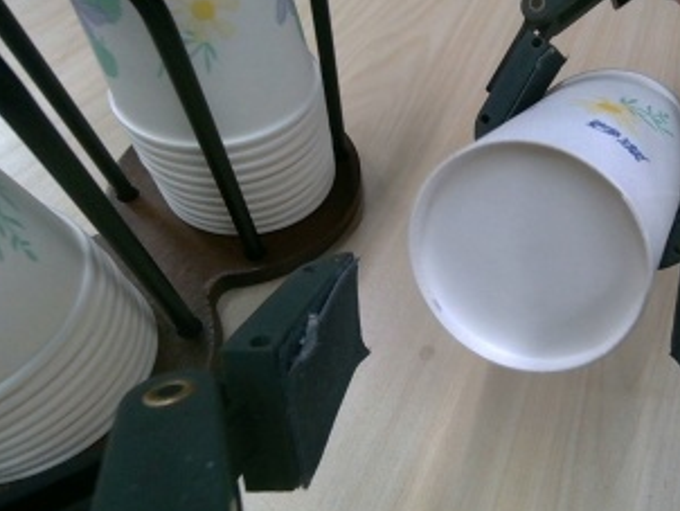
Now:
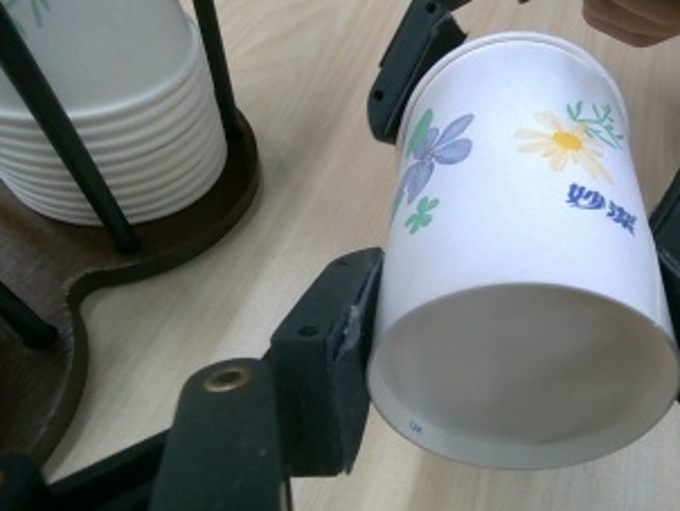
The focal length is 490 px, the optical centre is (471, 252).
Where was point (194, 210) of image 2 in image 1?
[308, 222]
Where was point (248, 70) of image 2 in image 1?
[352, 96]
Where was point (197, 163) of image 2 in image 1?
[312, 181]
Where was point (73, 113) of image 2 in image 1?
[226, 142]
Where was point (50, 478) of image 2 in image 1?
hidden
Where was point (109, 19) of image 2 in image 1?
[257, 64]
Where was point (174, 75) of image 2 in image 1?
[301, 106]
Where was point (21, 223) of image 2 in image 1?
[174, 232]
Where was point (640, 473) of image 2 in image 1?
out of view
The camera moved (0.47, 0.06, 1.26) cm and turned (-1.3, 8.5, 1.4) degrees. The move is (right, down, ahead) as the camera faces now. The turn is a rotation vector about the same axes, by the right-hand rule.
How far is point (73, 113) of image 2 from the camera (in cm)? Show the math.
Match in image 1: (226, 142)
Lens distortion: small
Corrected for the turn = (226, 142) rotated by (1.3, -8.5, -1.4) degrees = (122, 127)
Shift in x = 122 - 73 = 49 px
Pixels from centre = 122 - 471 = -349 px
Depth = (focal length * move right - pixels from centre * move ahead) / shift = (490 * 0.47 - (-349) * 1.26) / 49 = (230.3 - (-439.74)) / 49 = 670.04 / 49 = 13.7 cm
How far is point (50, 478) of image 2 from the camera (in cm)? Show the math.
Match in image 1: hidden, so can't triangulate
Depth: about 14.0 cm
